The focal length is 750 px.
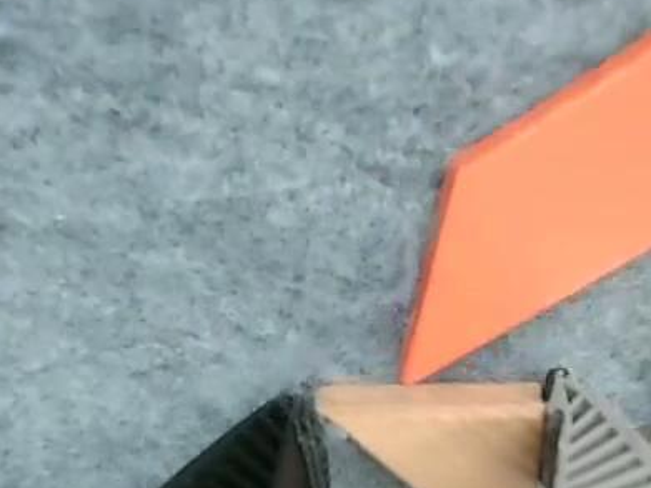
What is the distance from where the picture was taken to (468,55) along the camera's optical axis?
0.108 meters

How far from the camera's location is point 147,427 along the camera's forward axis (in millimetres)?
129

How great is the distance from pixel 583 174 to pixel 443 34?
2.8cm

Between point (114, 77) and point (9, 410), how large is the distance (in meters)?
0.059

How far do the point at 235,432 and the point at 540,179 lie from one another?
58 millimetres

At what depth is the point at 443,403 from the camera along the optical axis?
11.8cm

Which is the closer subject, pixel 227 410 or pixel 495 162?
pixel 495 162

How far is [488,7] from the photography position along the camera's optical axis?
0.346 ft

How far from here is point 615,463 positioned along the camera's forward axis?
0.095m

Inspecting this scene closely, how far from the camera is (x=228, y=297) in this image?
0.121m

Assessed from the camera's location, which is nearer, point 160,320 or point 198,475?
point 198,475

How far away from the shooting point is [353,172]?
11.4 centimetres

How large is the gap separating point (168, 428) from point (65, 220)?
3.9cm

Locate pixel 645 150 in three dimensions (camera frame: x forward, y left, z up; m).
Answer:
(0.101, -0.044, 0.013)

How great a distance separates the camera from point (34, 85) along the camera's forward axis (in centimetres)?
11.3

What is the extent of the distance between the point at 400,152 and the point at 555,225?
0.025 metres

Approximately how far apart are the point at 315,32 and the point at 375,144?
0.018 meters

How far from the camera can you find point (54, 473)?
0.133 metres

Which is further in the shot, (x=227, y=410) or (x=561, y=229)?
(x=227, y=410)

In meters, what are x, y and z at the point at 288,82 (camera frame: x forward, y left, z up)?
(0.110, 0.005, 0.023)

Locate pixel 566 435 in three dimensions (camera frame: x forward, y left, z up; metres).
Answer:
(0.101, -0.034, -0.027)
